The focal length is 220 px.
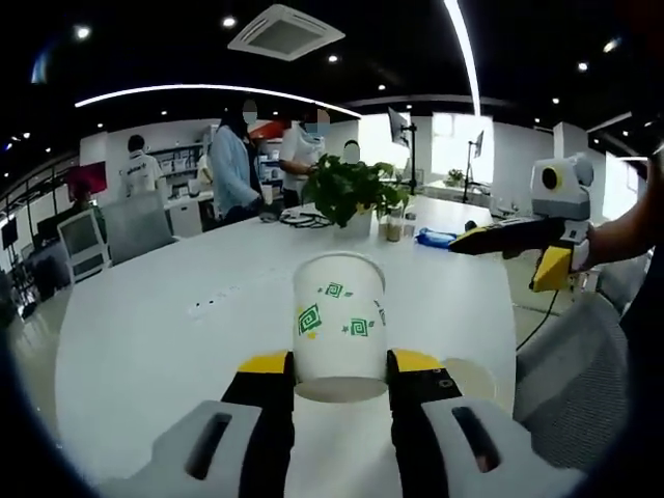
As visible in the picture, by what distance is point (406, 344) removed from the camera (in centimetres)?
32.6

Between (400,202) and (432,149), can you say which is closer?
(400,202)

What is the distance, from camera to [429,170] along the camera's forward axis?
5.116 meters

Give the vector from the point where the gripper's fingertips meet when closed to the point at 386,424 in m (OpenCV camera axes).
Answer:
(0.062, 0.163, 0.073)

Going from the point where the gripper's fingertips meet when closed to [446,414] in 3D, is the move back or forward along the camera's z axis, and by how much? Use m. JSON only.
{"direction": "back", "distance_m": 0.079}

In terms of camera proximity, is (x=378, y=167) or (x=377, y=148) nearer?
(x=378, y=167)

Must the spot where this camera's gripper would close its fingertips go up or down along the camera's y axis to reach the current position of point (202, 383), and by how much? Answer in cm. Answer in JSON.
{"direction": "down", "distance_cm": 15.0}

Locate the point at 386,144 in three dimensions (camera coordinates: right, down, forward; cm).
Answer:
(131.9, -278.5, 532.7)

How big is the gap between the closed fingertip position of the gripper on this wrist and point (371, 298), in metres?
0.031

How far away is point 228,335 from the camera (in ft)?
1.116

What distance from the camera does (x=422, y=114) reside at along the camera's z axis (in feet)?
15.753

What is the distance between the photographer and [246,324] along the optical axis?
373 mm

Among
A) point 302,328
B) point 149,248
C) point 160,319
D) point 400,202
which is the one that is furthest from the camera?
point 149,248

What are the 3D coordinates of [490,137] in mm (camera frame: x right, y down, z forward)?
(3754, -2725, 3896)

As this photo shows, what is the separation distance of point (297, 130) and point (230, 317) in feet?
5.126

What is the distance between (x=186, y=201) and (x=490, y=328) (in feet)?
9.789

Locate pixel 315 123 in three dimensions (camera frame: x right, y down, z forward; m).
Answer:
(-0.166, -0.966, 1.503)

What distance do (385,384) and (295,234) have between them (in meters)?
0.797

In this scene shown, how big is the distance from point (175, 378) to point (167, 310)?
21.4cm

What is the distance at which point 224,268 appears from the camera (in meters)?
0.586

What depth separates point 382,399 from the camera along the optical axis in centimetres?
23.4

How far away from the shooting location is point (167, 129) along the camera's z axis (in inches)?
126.02

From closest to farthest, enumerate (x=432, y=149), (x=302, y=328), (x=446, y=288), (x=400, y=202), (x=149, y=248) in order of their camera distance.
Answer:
1. (x=302, y=328)
2. (x=446, y=288)
3. (x=400, y=202)
4. (x=149, y=248)
5. (x=432, y=149)

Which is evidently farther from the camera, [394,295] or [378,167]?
[378,167]

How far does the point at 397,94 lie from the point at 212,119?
15.062 ft

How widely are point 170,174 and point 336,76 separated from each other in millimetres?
4069

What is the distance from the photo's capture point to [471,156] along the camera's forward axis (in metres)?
2.433
